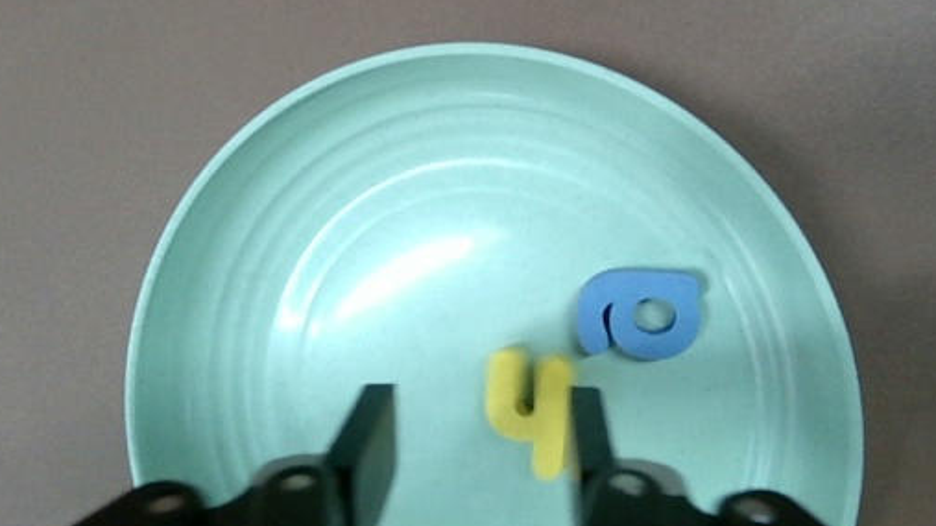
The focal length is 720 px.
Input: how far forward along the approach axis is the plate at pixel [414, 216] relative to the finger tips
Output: around 0.054 metres
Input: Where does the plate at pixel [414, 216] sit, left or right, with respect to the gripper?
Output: left
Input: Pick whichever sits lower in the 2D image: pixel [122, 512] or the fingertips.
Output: pixel [122, 512]
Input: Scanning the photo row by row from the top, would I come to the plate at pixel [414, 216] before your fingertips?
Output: yes
